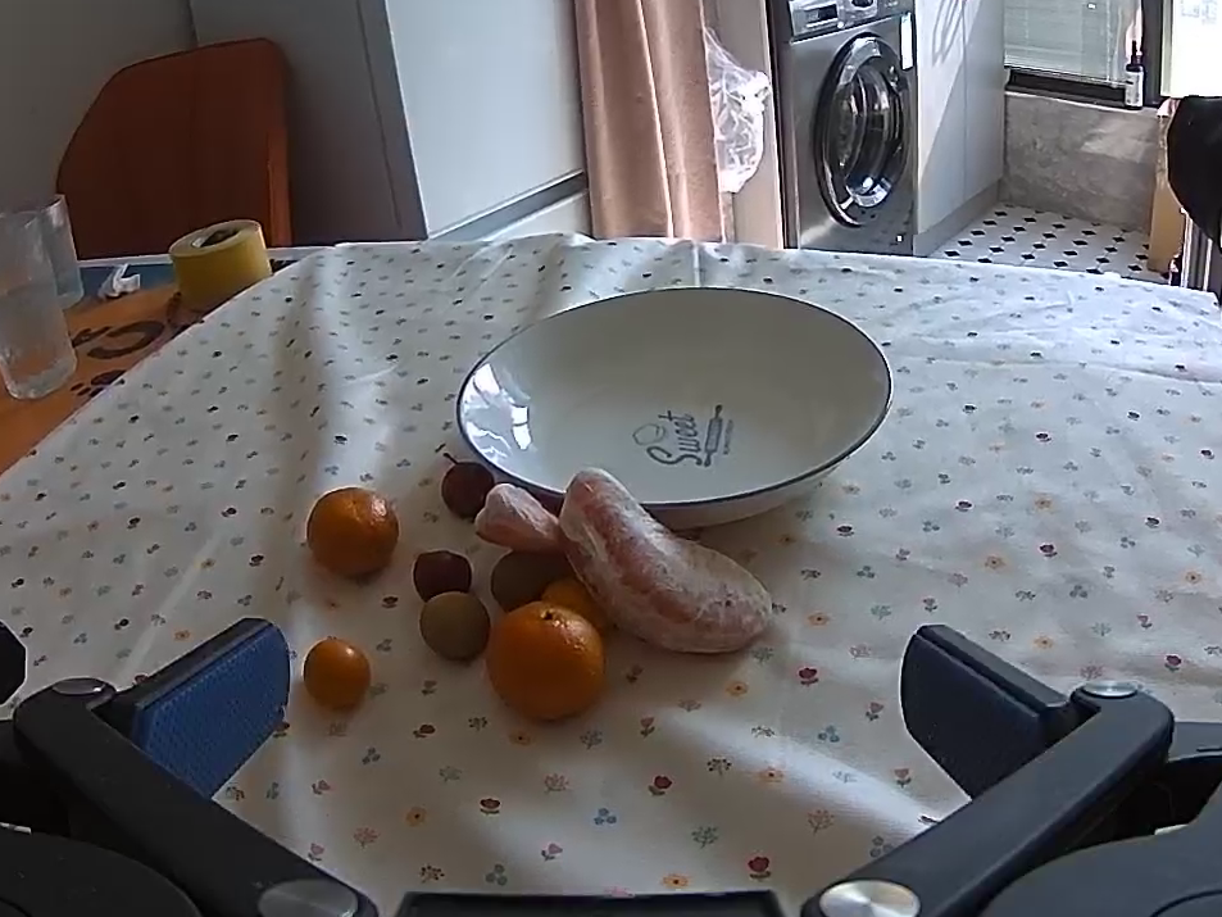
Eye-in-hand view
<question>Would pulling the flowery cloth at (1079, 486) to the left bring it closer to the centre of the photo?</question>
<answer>Yes</answer>
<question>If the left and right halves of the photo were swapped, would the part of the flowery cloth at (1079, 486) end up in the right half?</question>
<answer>No</answer>
